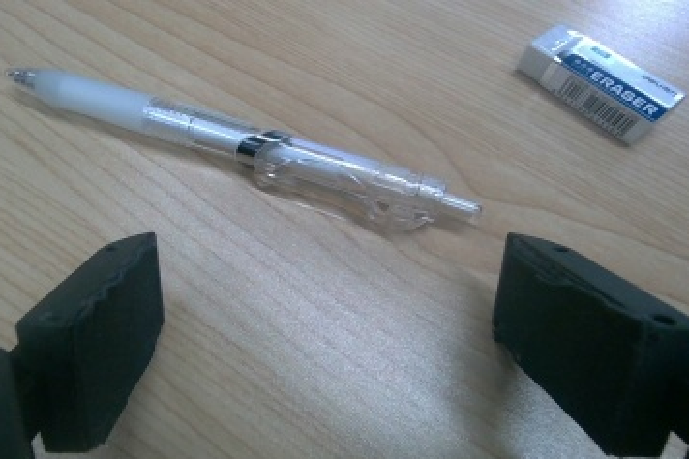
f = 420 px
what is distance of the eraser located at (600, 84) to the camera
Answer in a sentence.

The z-distance from the camera to the eraser located at (600, 84) is 0.125m.

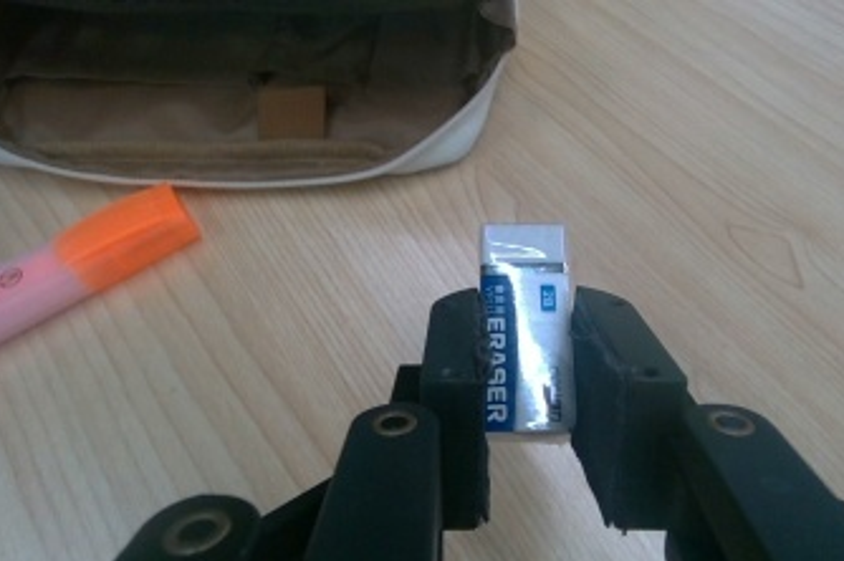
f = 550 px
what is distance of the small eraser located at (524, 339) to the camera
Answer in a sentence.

The z-distance from the camera to the small eraser located at (524, 339) is 0.089m.

